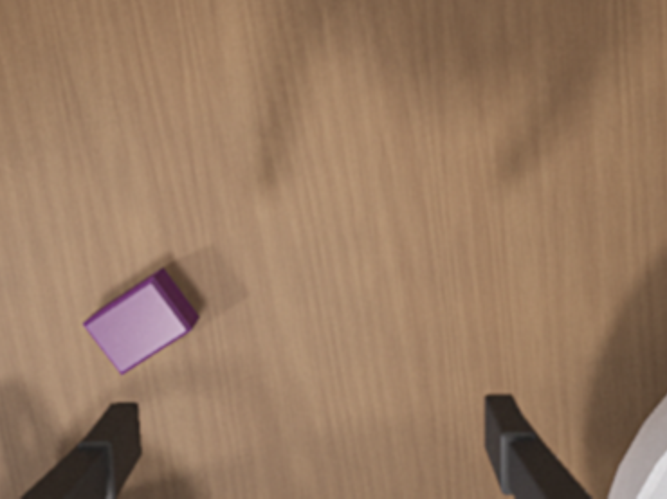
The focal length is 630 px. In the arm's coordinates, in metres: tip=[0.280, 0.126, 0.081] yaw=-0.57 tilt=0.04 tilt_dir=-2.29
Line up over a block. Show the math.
Block: pixel (141, 321)
Where the gripper would land: (328, 286)
Error right in the picture ≈ -0.063 m
Error up in the picture ≈ -0.006 m
Picture right, in the arm's axes = (cos(yaw), sin(yaw)) = (cos(-0.57), sin(-0.57)) = (0.842, -0.540)
Picture up, in the arm's axes = (-sin(yaw), cos(yaw)) = (0.540, 0.842)
Move = error right * picture right + error up * picture up = -0.063 * (0.842, -0.540) + (-0.006) * (0.540, 0.842) = (-0.056, 0.029) m
Target = tip + move = (0.280, 0.126) + (-0.056, 0.029) = (0.224, 0.155) m
Distance to move = sqrt((-0.056)^2 + 0.029^2) = 0.063 m
Lined up before moving (within 0.02 m)? 0.063 >= 0.02, so no
